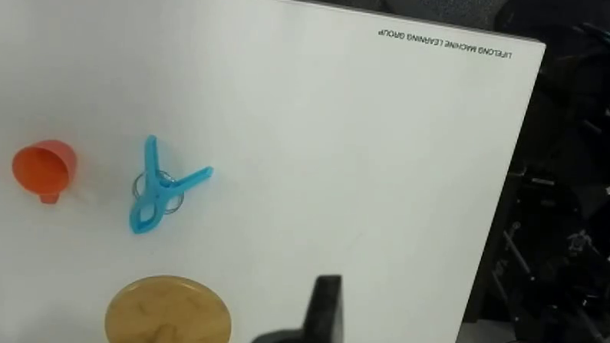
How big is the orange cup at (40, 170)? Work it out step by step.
Actual size ≈ 6.3 cm
Opposite edges: (27, 189), (62, 142)
Apparent size = sqrt((62 - 27)^2 + (189 - 142)^2) = 59 px
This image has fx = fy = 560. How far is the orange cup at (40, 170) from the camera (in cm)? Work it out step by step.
Depth = focal length * actual size / apparent size = 560 * 6.3 / 59 = 59.8 cm
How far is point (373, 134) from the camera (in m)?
0.674
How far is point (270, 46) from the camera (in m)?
0.611
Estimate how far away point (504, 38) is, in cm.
63.4
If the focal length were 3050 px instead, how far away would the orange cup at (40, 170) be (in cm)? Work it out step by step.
Depth = focal length * actual size / apparent size = 3050 * 6.3 / 59 = 325.7 cm
